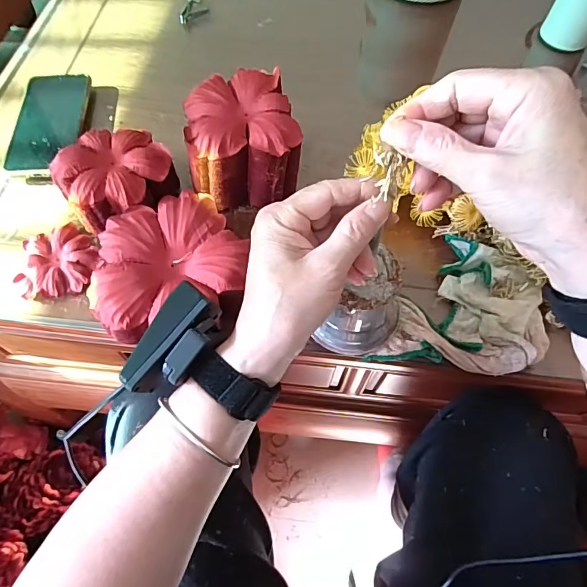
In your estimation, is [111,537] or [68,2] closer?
[111,537]

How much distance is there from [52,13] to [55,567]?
0.697 m

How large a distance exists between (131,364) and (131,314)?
0.312 feet

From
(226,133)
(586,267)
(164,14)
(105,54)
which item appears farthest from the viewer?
(164,14)

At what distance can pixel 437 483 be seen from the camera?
42.7 cm

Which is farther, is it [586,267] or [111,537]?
[111,537]

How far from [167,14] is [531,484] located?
73.2 centimetres

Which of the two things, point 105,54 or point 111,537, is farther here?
point 105,54

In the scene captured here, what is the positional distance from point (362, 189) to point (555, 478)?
1.028 ft

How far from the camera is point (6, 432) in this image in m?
0.685

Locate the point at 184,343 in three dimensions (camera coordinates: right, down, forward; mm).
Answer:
(-64, 29, 254)

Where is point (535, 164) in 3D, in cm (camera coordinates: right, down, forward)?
(10.8, -5.8, 19.5)

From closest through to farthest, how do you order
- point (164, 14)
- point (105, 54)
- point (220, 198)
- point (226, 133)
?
1. point (226, 133)
2. point (220, 198)
3. point (105, 54)
4. point (164, 14)

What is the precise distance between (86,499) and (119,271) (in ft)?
0.554

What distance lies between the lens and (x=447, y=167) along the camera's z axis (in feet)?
0.730

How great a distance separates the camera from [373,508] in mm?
783

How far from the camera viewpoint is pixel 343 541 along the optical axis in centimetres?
76.8

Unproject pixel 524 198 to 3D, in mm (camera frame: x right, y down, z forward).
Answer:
(105, -43, 199)

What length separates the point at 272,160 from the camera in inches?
15.81

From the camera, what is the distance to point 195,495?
0.260m

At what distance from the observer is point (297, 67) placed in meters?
0.781

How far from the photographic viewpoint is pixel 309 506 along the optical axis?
799mm

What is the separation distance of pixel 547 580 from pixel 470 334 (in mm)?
205
